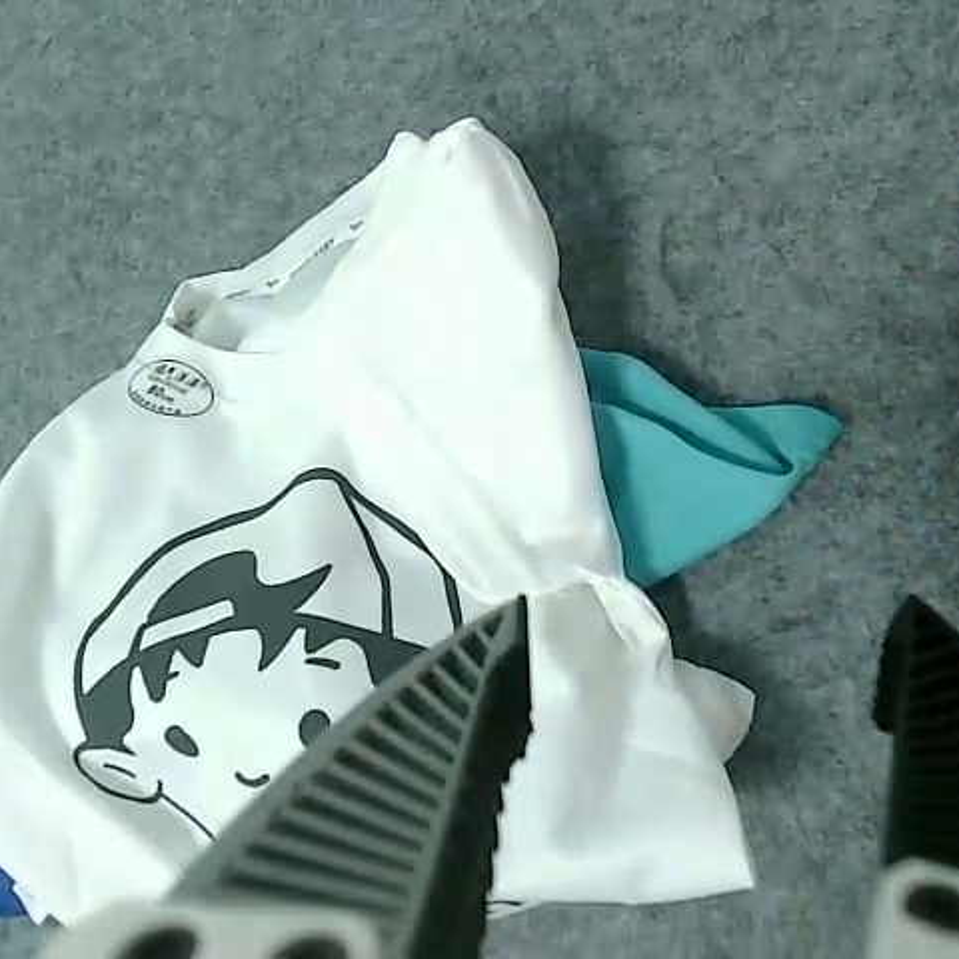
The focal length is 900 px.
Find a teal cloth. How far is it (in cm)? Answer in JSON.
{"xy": [696, 474], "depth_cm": 27.8}
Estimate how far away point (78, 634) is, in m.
0.266
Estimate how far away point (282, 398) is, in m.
0.304
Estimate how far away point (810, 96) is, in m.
0.303
